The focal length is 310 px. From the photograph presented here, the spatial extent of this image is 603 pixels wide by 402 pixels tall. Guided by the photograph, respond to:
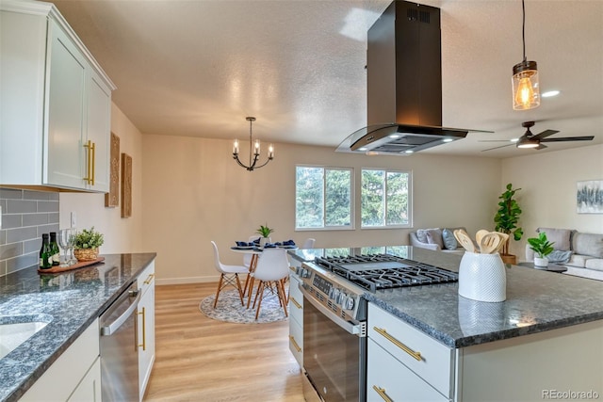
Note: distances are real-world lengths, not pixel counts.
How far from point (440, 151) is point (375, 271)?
523 centimetres

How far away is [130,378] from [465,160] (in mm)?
7139

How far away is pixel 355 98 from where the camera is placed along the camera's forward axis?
10.4 ft

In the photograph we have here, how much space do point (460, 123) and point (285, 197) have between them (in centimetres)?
295

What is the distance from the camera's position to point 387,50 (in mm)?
1705

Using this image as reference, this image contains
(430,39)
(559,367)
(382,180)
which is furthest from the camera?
(382,180)

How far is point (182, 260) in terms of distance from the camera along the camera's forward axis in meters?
5.02

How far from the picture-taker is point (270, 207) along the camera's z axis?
543cm

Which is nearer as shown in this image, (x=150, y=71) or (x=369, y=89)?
(x=369, y=89)

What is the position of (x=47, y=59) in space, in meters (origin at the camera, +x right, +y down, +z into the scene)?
(-1.12, -0.62, 1.36)

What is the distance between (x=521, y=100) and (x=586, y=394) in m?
1.32

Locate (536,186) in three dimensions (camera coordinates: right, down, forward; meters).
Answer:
(4.88, -0.29, 6.42)

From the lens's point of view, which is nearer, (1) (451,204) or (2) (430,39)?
(2) (430,39)

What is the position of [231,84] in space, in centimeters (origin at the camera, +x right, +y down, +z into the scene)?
(-63, -105, 279)

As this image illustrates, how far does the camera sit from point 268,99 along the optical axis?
3184 millimetres

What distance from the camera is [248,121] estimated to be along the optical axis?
13.3 feet

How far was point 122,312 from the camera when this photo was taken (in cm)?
149

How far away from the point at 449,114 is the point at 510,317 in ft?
10.4

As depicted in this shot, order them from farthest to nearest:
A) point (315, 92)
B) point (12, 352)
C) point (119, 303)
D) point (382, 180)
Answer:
1. point (382, 180)
2. point (315, 92)
3. point (119, 303)
4. point (12, 352)

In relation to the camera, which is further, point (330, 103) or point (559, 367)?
point (330, 103)

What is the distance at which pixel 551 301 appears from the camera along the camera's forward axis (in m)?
1.29

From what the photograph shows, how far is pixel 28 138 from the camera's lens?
1340mm

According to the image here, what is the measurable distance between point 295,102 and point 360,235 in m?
3.45
